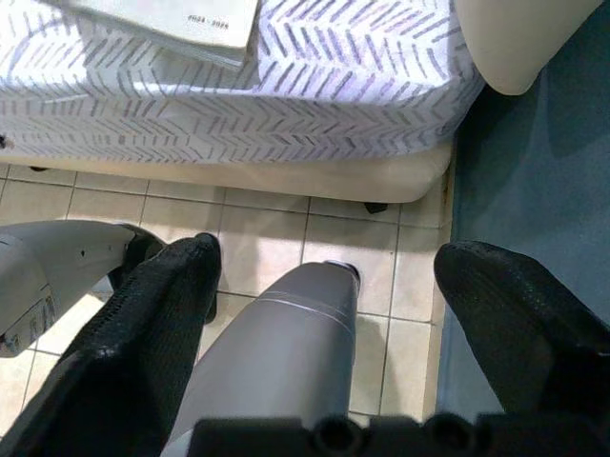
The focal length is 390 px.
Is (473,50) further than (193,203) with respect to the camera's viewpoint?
No

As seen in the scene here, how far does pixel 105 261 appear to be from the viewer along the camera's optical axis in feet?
1.38

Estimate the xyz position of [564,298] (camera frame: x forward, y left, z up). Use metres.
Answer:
(0.068, -0.046, -0.013)

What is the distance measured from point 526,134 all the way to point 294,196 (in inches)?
18.48

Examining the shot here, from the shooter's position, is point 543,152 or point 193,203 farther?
point 193,203

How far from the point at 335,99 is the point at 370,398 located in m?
0.57

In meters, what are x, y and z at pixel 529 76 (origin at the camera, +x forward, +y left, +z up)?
(0.258, -0.152, 0.099)

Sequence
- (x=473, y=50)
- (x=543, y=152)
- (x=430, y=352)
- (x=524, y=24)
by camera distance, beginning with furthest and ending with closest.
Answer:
(x=430, y=352)
(x=543, y=152)
(x=473, y=50)
(x=524, y=24)

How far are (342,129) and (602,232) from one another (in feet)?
0.82

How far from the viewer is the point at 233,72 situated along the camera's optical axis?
0.38 meters

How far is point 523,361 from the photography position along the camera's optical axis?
0.229 feet

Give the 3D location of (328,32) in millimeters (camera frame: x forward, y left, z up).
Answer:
(354, -23, 176)

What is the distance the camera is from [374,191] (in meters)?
0.61

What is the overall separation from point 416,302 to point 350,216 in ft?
0.67

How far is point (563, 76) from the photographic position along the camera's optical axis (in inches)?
13.05

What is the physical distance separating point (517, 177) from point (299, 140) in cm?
24.1

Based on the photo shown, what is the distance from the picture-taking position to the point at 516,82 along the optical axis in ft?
0.88

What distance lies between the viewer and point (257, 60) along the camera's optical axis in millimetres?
369

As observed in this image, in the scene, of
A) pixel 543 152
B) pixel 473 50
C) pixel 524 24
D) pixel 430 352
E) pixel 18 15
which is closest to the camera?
pixel 524 24

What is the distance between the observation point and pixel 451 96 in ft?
1.17

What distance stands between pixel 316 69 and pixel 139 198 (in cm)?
63.1

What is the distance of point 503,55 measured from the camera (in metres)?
0.25

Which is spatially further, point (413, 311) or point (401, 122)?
point (413, 311)
